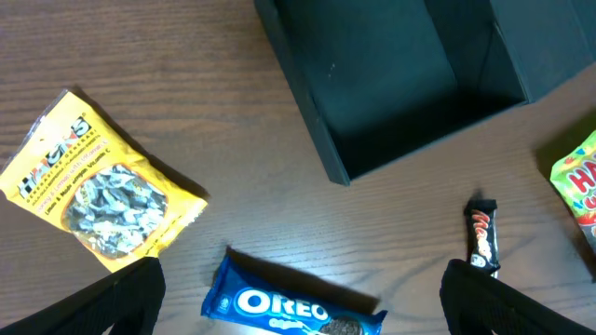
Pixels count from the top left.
Query: side-to-side offset of the yellow snack packet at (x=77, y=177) from fingertips
(Unit: inches) Return JSON. Use signs: + is left.
Result: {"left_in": 8.0}
Query: How far forward along the gripper's axis does the yellow snack packet sit relative to the gripper's fingertips (inches)? Return JSON.
Result: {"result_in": 6.7}
